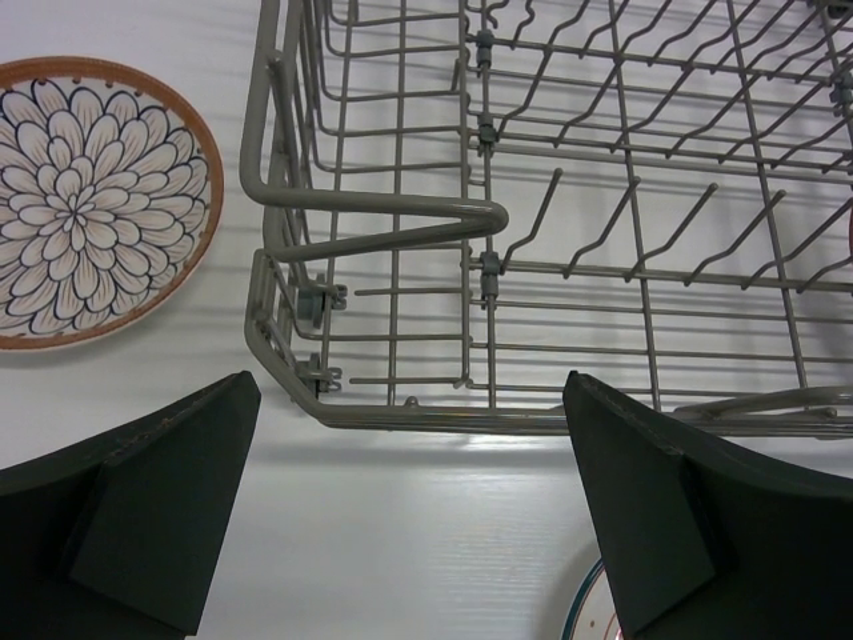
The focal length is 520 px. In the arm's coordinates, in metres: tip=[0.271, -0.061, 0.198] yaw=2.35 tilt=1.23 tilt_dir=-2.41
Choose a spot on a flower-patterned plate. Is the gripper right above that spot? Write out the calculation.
Flower-patterned plate: at (111, 163)
Going straight down, the gripper lands at: (391, 422)
Error right in the picture: about -0.196 m
Error up in the picture: about 0.202 m
Picture right, in the arm's axes = (cos(yaw), sin(yaw)) = (cos(2.35), sin(2.35)) = (-0.703, 0.711)
Picture up, in the arm's axes = (-sin(yaw), cos(yaw)) = (-0.711, -0.703)
Move = error right * picture right + error up * picture up = -0.196 * (-0.703, 0.711) + 0.202 * (-0.711, -0.703) = (-0.006, -0.281) m
Goal = tip + move = (0.271, -0.061) + (-0.006, -0.281) = (0.265, -0.342) m
Distance to move = sqrt((-0.006)^2 + (-0.281)^2) = 0.281 m
Lined up (within 0.02 m)? 0.281 >= 0.02, so no
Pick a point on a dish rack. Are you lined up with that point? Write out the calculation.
Dish rack: at (659, 146)
Going straight down, the gripper lands at: (391, 422)
Error right in the picture: about 0.224 m
Error up in the picture: about 0.251 m
Picture right, in the arm's axes = (cos(yaw), sin(yaw)) = (cos(2.35), sin(2.35)) = (-0.703, 0.711)
Picture up, in the arm's axes = (-sin(yaw), cos(yaw)) = (-0.711, -0.703)
Move = error right * picture right + error up * picture up = 0.224 * (-0.703, 0.711) + 0.251 * (-0.711, -0.703) = (-0.336, -0.017) m
Goal = tip + move = (0.271, -0.061) + (-0.336, -0.017) = (-0.065, -0.078) m
Distance to move = sqrt((-0.336)^2 + (-0.017)^2) = 0.336 m
Lined up (within 0.02 m)? 0.336 >= 0.02, so no
